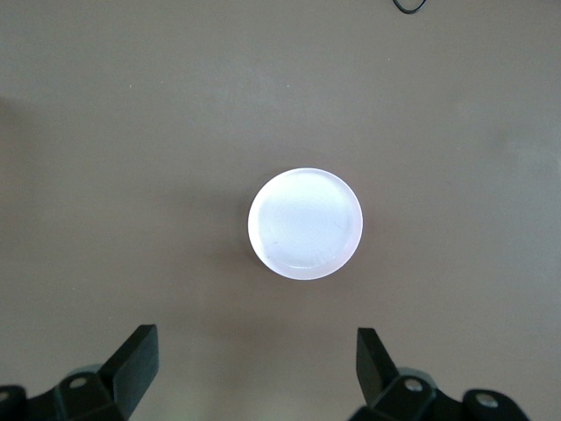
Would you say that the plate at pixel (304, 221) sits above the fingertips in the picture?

yes

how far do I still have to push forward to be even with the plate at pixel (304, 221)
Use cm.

approx. 40.3cm

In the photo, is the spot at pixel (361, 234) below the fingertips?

no

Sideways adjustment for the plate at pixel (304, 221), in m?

right 0.051m

